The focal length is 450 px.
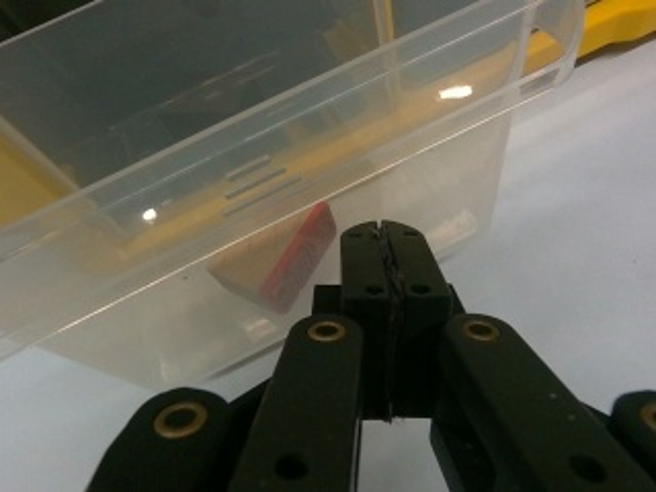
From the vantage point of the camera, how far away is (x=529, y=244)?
157 millimetres

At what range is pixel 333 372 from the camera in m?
0.062

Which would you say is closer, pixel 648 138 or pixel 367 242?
pixel 367 242

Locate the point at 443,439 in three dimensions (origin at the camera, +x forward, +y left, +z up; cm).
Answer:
(7.2, -1.9, -3.2)

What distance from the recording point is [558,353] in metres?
0.137

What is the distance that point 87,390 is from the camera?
0.163m

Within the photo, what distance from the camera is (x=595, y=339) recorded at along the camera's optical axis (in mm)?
136

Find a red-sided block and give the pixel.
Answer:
[279, 263]

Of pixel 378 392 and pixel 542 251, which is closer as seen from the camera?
pixel 378 392

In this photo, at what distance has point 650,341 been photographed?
133mm

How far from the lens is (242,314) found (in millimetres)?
120

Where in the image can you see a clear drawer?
(238,154)

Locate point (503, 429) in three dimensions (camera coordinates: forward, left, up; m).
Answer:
(0.052, -0.021, -0.022)

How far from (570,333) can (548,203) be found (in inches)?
1.97

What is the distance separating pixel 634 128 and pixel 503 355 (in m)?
0.157

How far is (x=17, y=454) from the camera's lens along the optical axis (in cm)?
15.7

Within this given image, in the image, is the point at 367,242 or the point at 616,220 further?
the point at 616,220

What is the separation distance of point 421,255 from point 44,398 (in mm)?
156

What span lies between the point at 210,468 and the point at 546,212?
0.150 meters
